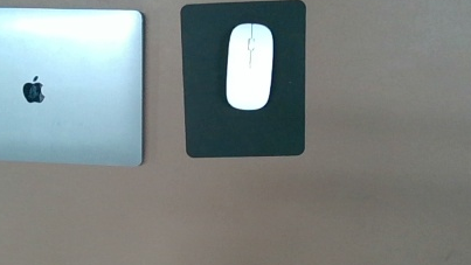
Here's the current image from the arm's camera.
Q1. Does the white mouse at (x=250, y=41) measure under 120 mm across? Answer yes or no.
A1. yes

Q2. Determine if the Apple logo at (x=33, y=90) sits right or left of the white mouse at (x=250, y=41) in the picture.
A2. left

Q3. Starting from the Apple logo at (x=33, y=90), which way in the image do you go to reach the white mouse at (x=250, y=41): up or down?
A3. up

